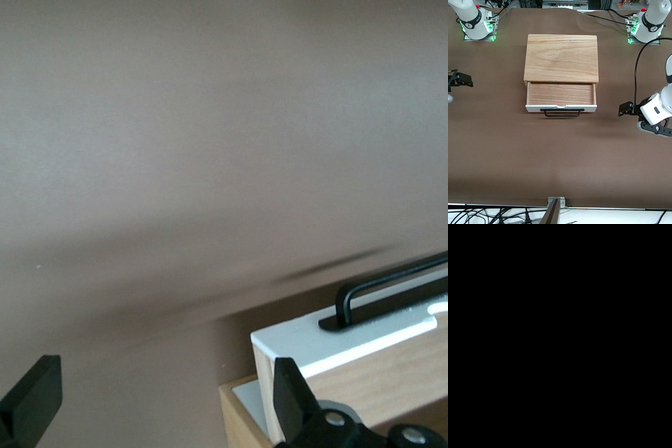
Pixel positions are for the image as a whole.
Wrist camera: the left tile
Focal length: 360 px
Q: Need the left-right offset of the handle at (405, 269) wrt the fingertips.
A. right by 21.7 cm B. left by 21.7 cm
A: A
Q: In the direction the gripper is pointing, how far off is the handle at (405, 269)?
A. 18.5 cm B. 39.6 cm
A: A
Q: How far is the handle at (405, 269) from the tool's pointing line, up or down, in the wrist camera image?
A: Up by 0.6 cm
